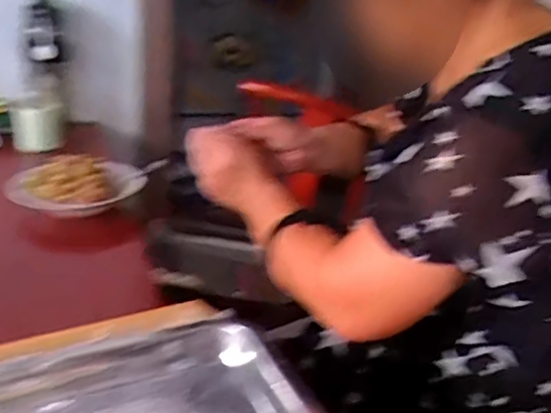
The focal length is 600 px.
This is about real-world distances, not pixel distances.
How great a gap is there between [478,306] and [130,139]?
3.142ft

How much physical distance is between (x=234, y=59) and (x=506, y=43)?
5.083 ft

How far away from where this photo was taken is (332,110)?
3.780 feet

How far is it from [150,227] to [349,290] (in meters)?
0.820

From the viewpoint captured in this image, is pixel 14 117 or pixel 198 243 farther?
pixel 198 243

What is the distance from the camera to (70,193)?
834 mm

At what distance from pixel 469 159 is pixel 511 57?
109 millimetres

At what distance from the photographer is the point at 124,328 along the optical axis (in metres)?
0.582

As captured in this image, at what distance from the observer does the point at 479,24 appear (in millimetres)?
684

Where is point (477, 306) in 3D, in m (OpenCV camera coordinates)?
(0.218, 0.108, 0.634)

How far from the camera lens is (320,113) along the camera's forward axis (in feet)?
3.888

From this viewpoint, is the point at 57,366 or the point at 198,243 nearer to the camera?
the point at 57,366

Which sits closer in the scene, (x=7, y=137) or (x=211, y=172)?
(x=211, y=172)

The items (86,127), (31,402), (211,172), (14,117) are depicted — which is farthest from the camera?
(86,127)

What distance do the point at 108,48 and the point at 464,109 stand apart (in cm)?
90.1

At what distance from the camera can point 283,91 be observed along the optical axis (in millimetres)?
1324

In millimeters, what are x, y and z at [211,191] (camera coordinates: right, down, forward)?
(-85, -19, 793)

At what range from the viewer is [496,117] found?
51.4cm

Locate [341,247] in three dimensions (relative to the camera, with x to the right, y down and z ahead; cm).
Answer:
(6.7, 4.1, 59.6)

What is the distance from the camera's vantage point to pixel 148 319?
0.591m

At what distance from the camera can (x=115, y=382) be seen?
0.543m

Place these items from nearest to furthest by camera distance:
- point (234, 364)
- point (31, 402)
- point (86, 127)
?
point (31, 402) → point (234, 364) → point (86, 127)

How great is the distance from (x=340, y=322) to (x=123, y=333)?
0.707 ft
